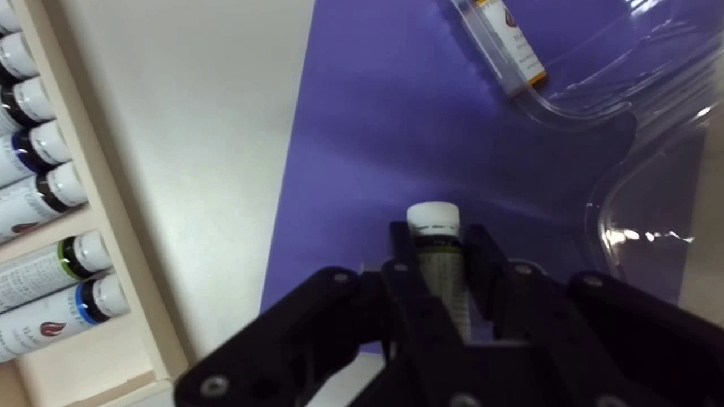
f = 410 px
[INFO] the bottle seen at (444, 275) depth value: 16 cm
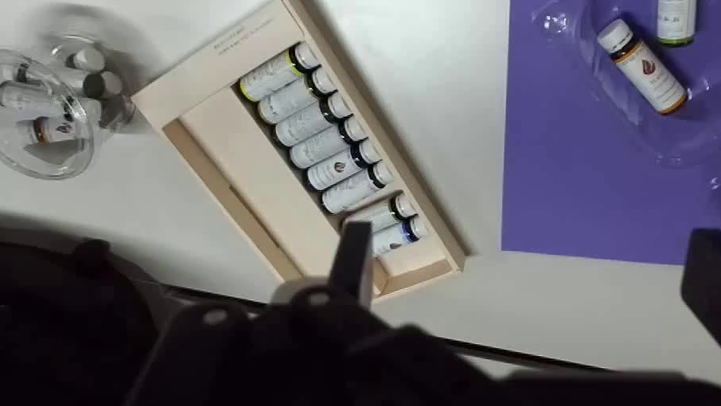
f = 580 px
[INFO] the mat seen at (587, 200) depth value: 49 cm
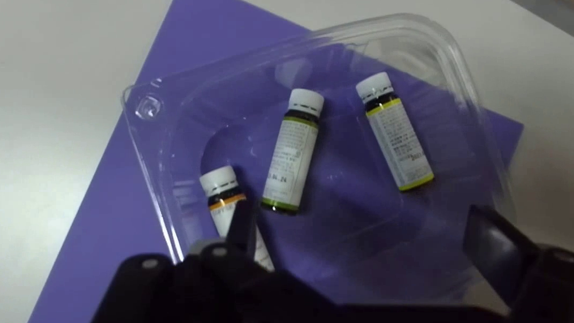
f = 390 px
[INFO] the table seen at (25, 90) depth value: 25 cm
